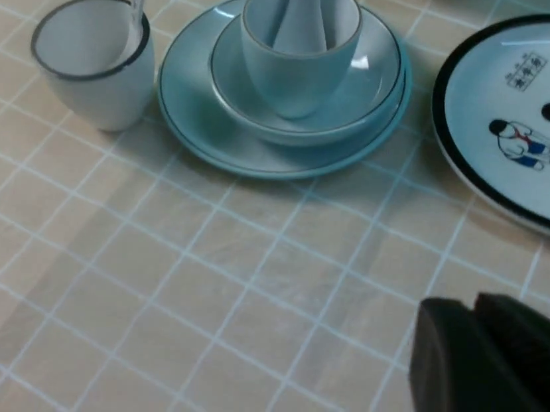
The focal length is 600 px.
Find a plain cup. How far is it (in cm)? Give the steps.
Position in the image: (102, 85)
Edges: (69, 1), (137, 120)
Size in pixels = sqrt((137 - 69)^2 + (120 - 1)^2) = 137 px
Real size ≈ 9.0 cm
Distance from the camera = focal length * real size / size in pixels = 600 * 9.0 / 137 = 39.4 cm
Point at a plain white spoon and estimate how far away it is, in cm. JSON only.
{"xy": [300, 39], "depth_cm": 39.2}
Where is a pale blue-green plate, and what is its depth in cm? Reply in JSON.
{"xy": [220, 142], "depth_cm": 42.2}
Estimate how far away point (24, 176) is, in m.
0.429
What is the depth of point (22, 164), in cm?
43.4
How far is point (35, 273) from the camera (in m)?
0.388
